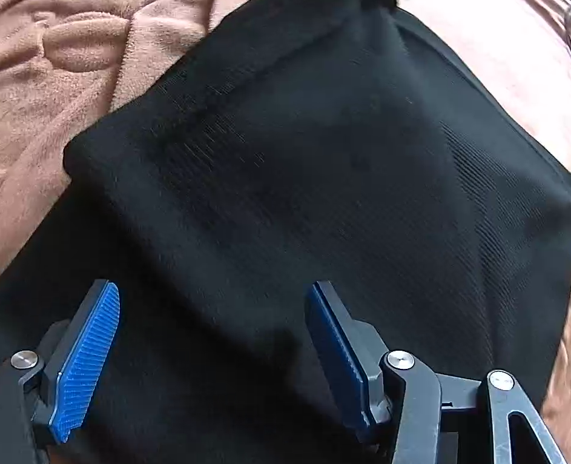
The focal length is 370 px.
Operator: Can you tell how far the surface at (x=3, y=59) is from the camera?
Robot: 0.209 meters
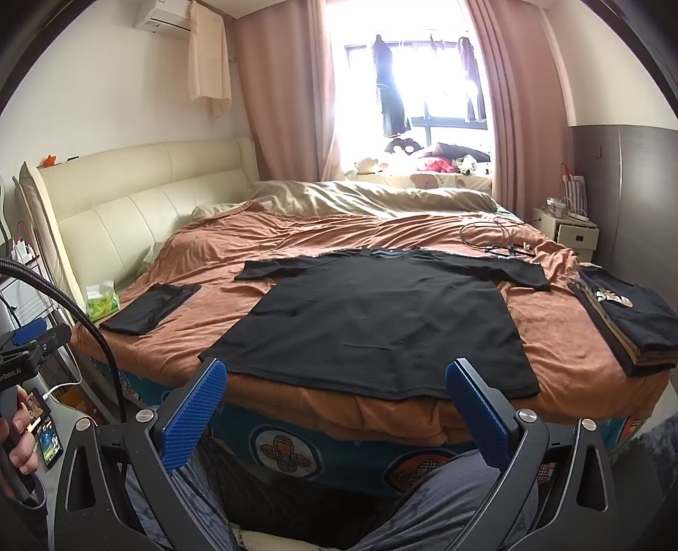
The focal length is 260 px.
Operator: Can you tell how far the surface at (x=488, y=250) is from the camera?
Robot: 0.828 meters
